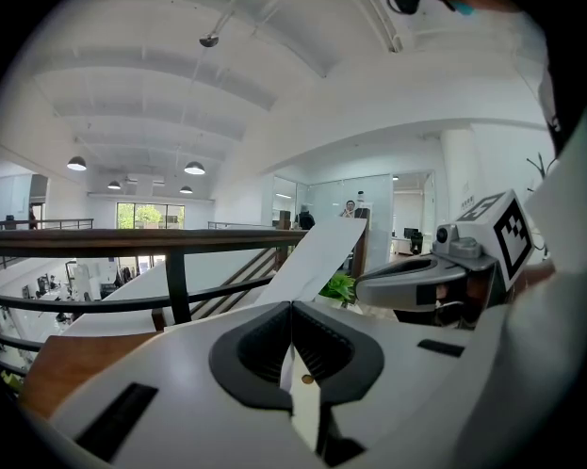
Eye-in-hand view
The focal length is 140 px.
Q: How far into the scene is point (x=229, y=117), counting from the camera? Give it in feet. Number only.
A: 9
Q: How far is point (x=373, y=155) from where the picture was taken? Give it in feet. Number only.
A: 9
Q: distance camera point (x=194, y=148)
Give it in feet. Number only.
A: 11
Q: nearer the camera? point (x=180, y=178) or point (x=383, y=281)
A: point (x=383, y=281)
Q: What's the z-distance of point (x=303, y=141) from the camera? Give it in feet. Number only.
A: 7
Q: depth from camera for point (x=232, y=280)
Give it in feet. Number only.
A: 6
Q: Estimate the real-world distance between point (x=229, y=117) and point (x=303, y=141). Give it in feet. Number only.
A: 8
